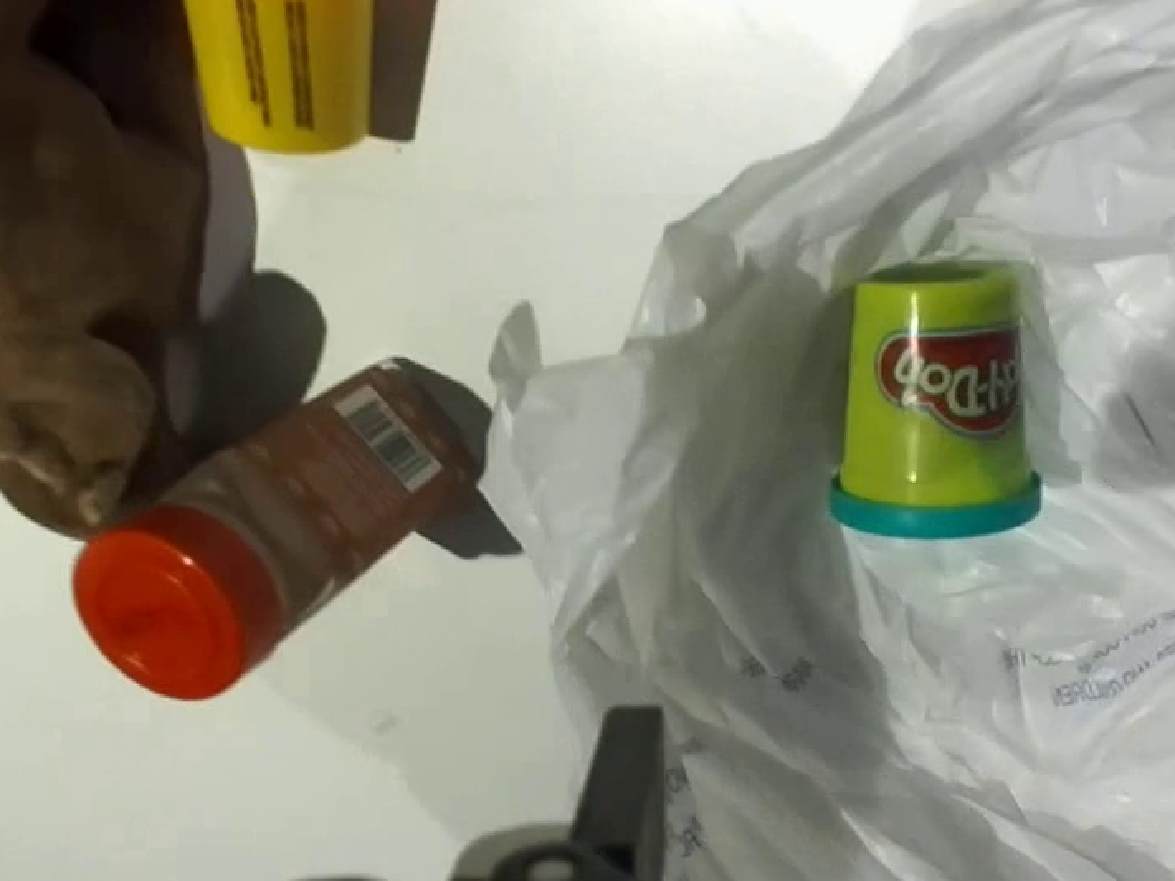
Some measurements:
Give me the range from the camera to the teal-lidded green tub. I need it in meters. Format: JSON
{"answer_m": 0.267}
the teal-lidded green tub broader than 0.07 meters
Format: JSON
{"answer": false}
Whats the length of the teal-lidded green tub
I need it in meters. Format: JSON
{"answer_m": 0.060}
